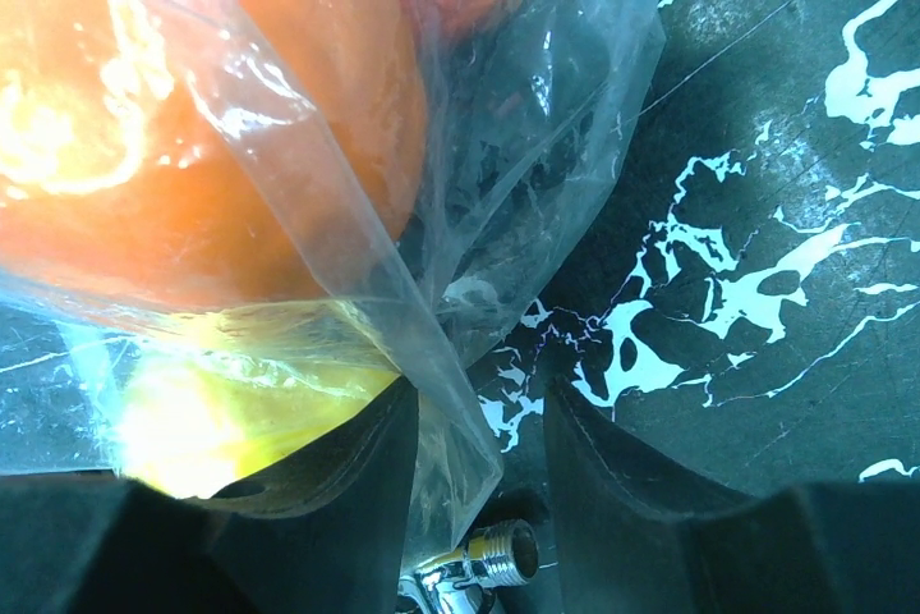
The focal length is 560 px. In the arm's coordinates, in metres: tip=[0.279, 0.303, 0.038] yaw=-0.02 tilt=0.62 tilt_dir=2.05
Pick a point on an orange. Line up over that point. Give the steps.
Orange: pixel (104, 201)
Where the gripper would land: (502, 351)
Error right in the image ≈ -0.043 m
Error up in the image ≈ 0.055 m
Image right, in the arm's axes = (cos(yaw), sin(yaw)) = (cos(-0.02), sin(-0.02)) = (1.000, -0.020)
Image up, in the arm's axes = (-sin(yaw), cos(yaw)) = (0.020, 1.000)
Move = error right × image right + error up × image up = -0.043 × (1.000, -0.020) + 0.055 × (0.020, 1.000) = (-0.042, 0.056) m
Target = tip + move = (0.279, 0.303) + (-0.042, 0.056) = (0.237, 0.359) m
Length of the move = √((-0.042)² + 0.056²) = 0.070 m
Lined up already (within 0.02 m)? 0.070 ≥ 0.02, so no
